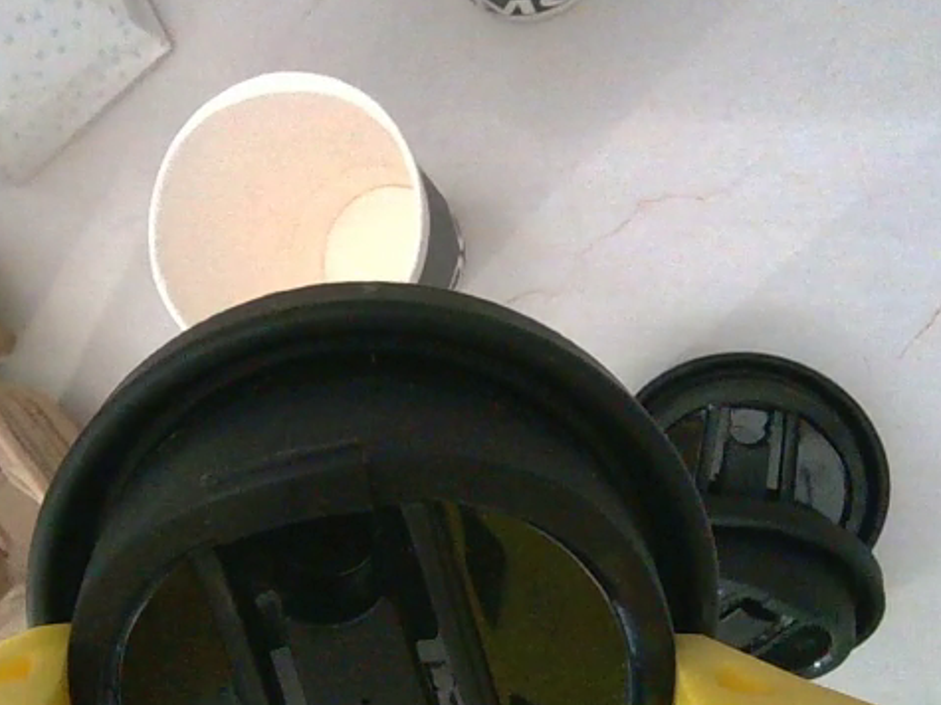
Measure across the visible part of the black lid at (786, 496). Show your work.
Real span ≈ 10.1 cm
Edges: (739, 354), (840, 660)
Span in the image = √((840 − 739)² + (660 − 354)²) = 322 px
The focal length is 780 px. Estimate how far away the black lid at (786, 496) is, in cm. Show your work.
Distance from the camera = focal length × real span / span in the image = 780 × 10.1 / 322 = 24.5 cm
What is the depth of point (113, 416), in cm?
8.9
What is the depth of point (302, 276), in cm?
32.5
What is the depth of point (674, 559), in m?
0.10
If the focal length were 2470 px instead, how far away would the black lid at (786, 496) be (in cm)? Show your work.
Distance from the camera = focal length × real span / span in the image = 2470 × 10.1 / 322 = 77.5 cm
